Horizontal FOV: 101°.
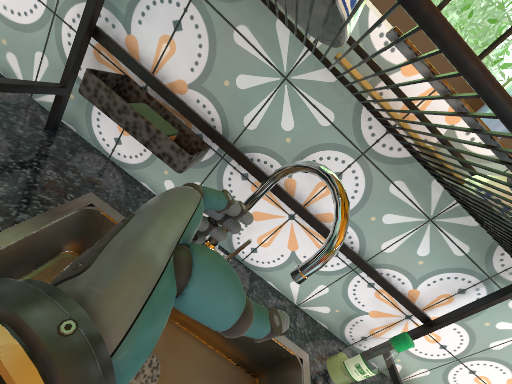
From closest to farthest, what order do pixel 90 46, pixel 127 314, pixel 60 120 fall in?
1. pixel 127 314
2. pixel 90 46
3. pixel 60 120

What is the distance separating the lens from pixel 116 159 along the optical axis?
608 mm

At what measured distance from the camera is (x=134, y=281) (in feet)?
0.230

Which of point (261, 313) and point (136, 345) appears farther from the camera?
point (261, 313)

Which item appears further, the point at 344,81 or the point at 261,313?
the point at 344,81

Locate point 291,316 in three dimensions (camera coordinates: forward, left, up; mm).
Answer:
(657, -110, -387)

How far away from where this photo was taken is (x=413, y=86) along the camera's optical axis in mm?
436

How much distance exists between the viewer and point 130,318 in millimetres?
64

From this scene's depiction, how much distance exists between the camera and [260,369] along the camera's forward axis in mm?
608

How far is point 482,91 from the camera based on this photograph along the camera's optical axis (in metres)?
0.149

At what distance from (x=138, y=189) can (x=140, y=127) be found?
262mm

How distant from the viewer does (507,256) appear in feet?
1.771

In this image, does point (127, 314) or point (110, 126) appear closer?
point (127, 314)

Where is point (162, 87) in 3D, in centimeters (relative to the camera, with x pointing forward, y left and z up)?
(47.4, 21.0, 23.5)

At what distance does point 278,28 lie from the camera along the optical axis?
43.4cm

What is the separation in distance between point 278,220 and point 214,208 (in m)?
0.453

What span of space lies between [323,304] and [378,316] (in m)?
0.175

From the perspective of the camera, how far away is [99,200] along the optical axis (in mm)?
494

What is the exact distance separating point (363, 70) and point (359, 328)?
2.528ft

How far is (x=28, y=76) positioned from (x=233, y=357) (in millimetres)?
944

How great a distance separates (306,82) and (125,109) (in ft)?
1.210

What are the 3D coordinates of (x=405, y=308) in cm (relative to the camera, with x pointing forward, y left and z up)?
(65.0, -46.0, -35.8)

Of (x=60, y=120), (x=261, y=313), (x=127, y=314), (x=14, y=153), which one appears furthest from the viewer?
(x=60, y=120)
